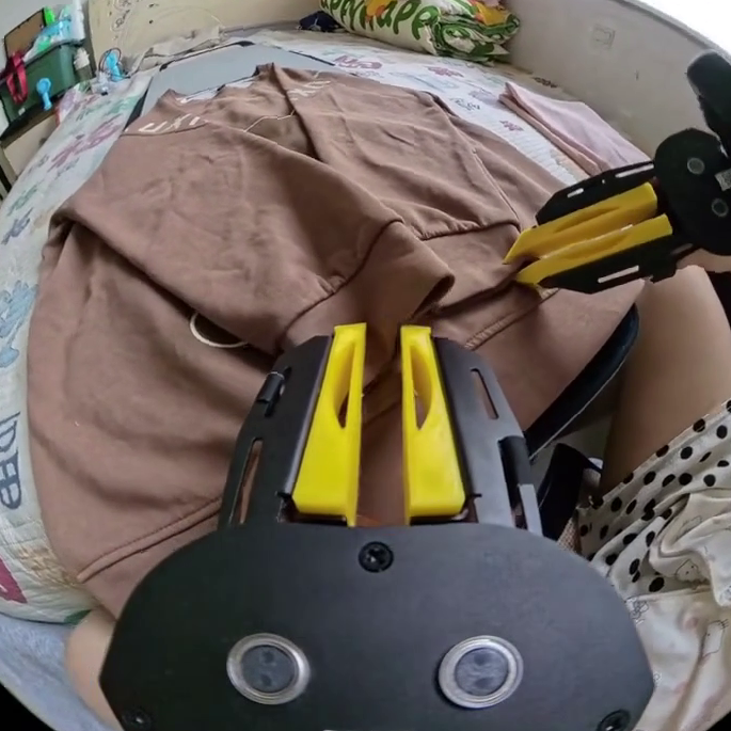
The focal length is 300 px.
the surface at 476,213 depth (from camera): 33 cm
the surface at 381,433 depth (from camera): 23 cm
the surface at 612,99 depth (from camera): 85 cm
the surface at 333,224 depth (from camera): 29 cm
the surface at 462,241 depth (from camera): 32 cm
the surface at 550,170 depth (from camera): 46 cm
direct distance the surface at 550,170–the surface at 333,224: 52 cm
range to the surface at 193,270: 28 cm
